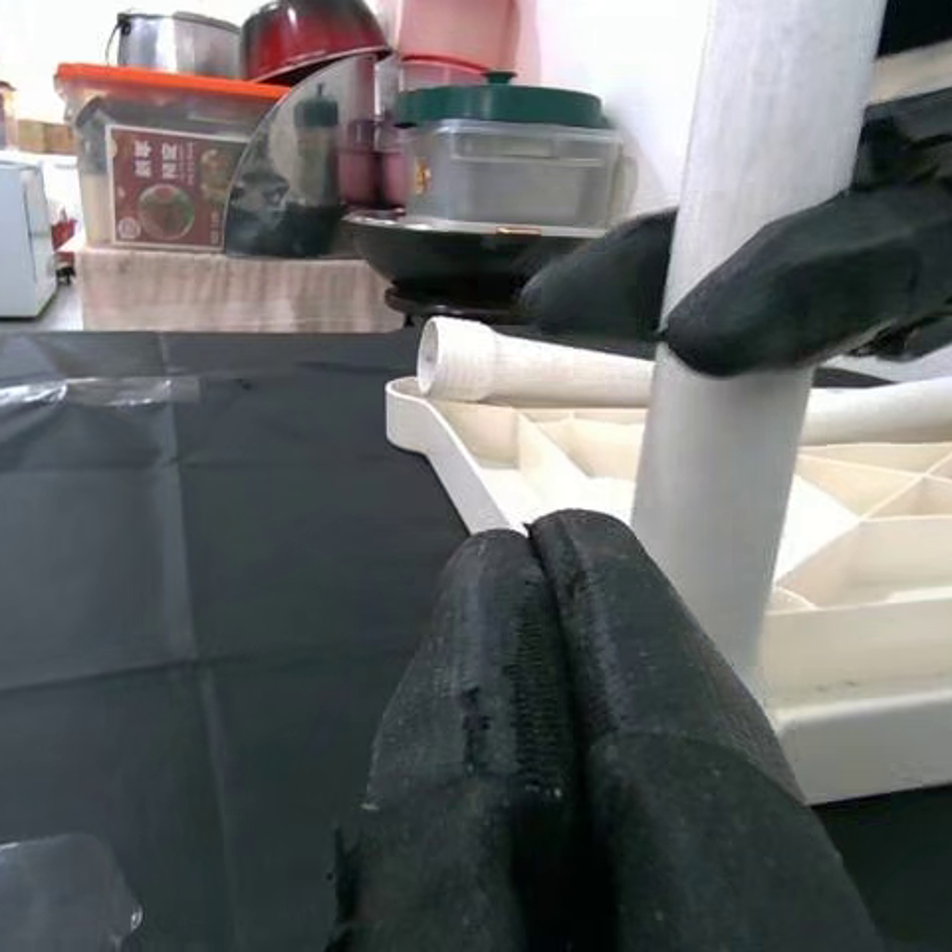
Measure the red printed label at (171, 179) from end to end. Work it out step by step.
Actual size ≈ 15.8 cm
Edge pixels: (165, 246), (176, 134)
Apparent size = √((176 - 165)² + (246 - 134)²) = 113 px
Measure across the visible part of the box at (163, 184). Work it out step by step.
Actual size ≈ 23.6 cm
Edge pixels: (159, 246), (172, 74)
Apparent size = √((172 - 159)² + (246 - 74)²) = 172 px
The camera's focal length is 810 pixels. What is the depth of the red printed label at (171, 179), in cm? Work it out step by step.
Distance = focal length · actual size / apparent size = 810 · 15.8 / 113 = 113.3 cm
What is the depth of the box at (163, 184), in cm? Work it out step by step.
Distance = focal length · actual size / apparent size = 810 · 23.6 / 172 = 111.1 cm
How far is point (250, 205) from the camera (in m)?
1.21
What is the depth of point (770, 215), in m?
0.16
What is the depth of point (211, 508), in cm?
39.7
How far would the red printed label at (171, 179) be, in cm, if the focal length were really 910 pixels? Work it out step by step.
Distance = focal length · actual size / apparent size = 910 · 15.8 / 113 = 127.2 cm
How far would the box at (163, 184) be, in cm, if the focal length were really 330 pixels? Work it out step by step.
Distance = focal length · actual size / apparent size = 330 · 23.6 / 172 = 45.3 cm
